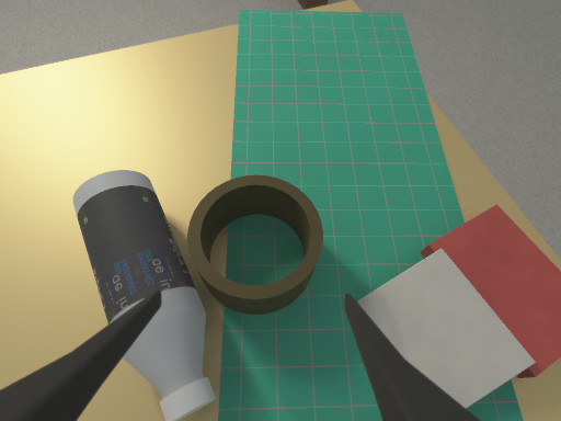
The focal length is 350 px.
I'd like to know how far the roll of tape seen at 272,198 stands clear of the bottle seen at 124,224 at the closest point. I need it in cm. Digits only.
0.6
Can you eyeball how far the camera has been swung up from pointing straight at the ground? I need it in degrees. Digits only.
28
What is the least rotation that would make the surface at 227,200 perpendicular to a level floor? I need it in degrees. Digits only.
1
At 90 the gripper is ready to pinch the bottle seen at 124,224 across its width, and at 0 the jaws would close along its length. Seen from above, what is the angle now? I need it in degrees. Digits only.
61
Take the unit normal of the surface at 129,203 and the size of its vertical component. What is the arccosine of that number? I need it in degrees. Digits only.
25
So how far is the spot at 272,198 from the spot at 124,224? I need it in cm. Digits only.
10.8
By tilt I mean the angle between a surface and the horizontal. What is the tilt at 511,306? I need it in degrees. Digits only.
0
